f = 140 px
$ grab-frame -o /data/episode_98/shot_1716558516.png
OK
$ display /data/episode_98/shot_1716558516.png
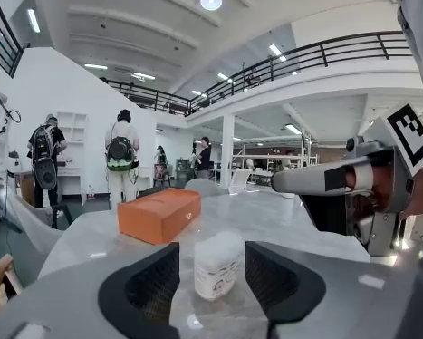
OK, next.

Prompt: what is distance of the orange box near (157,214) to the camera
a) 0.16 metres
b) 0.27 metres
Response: b

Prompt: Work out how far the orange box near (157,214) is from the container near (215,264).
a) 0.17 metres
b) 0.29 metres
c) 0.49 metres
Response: a

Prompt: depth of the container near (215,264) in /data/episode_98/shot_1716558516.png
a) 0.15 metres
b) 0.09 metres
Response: a

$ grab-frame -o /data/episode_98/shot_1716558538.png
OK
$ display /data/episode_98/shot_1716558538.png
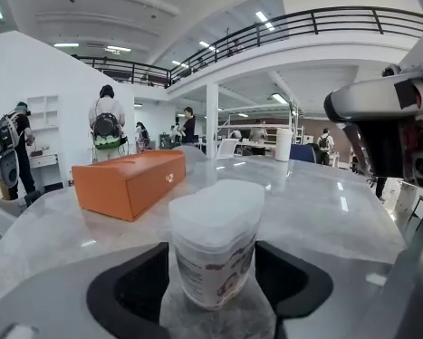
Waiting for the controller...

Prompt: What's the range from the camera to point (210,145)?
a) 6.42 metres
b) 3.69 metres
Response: b

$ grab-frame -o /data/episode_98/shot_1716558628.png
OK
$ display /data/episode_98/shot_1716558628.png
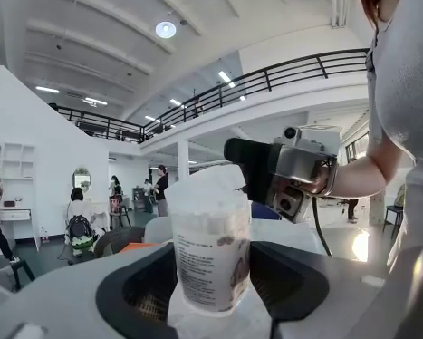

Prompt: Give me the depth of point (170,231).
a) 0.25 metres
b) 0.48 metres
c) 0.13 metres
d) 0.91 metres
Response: d

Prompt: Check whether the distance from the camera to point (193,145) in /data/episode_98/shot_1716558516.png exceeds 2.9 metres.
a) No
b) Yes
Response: b

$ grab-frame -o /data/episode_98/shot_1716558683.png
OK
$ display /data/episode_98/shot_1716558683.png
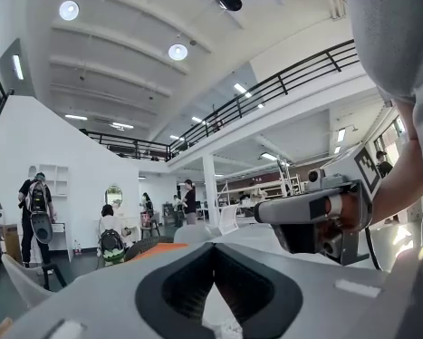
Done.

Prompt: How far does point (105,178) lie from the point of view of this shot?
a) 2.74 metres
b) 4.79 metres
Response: a

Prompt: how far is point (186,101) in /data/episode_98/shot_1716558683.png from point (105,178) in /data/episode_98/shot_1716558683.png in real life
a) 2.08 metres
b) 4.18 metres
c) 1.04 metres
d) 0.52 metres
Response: b

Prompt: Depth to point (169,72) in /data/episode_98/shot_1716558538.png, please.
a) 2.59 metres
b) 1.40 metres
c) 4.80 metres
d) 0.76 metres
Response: c

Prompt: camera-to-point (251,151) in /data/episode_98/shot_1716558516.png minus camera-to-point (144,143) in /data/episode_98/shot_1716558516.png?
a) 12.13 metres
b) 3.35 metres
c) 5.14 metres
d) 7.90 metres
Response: b

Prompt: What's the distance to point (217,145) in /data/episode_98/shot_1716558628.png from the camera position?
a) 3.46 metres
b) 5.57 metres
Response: b

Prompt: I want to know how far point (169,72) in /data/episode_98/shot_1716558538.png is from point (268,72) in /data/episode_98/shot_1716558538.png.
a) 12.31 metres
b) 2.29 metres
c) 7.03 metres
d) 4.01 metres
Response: d

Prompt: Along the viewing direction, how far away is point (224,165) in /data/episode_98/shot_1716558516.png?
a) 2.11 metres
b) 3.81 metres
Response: b

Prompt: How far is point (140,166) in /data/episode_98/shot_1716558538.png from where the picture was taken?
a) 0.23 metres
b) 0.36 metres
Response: a

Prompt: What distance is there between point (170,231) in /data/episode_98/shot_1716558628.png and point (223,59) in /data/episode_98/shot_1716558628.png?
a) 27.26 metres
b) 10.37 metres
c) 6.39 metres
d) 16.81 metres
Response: c

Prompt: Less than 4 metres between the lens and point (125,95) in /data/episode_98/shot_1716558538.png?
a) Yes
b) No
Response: a

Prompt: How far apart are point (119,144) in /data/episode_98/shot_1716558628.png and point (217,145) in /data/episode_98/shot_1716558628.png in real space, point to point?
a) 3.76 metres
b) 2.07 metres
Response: a

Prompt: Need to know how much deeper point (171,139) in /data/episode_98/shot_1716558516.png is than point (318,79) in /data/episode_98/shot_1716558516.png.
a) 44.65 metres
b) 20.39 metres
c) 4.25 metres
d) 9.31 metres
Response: c

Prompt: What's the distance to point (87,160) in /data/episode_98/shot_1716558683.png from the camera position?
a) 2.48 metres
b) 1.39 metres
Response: a

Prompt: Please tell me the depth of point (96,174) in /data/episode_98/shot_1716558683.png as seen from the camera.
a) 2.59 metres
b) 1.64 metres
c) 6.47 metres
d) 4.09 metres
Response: a

